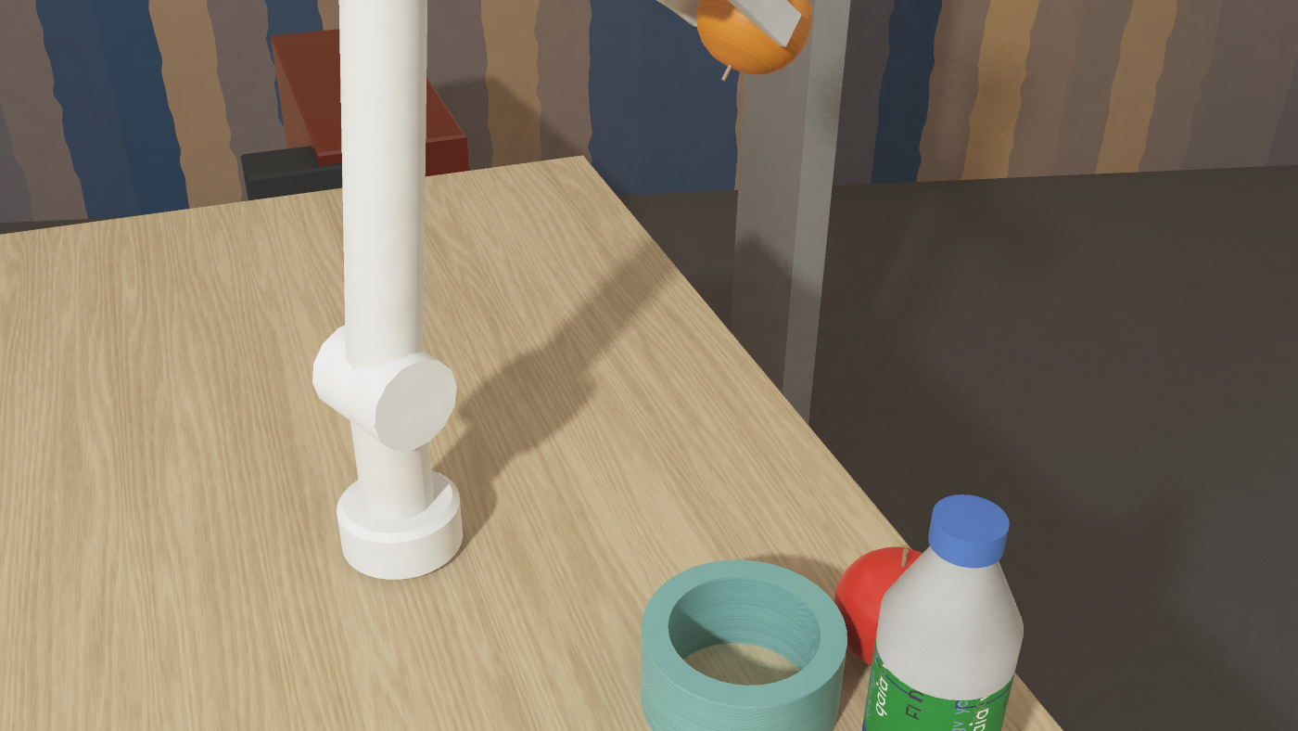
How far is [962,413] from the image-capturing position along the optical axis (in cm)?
232.3

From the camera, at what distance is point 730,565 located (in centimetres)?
67.0

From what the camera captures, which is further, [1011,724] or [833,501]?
[833,501]

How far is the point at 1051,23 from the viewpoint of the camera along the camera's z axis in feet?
9.882

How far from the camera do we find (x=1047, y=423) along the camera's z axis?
229.9cm

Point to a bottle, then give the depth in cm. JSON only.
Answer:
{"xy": [948, 629], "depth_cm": 50.6}

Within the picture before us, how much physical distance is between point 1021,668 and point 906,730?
134.9 cm

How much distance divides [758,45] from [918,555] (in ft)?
1.054

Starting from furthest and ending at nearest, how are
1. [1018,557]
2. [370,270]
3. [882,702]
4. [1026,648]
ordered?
[1018,557], [1026,648], [370,270], [882,702]

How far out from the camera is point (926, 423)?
2.294 m

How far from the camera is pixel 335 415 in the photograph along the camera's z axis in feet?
2.840

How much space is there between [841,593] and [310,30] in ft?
8.020

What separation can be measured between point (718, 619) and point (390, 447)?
0.198 metres

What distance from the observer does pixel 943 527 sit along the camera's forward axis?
498 millimetres

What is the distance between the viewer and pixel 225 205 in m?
1.141

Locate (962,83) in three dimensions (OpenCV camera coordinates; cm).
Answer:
(76.1, -68.2, 306.4)

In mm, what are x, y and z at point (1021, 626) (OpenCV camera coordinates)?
(154, 108, 523)
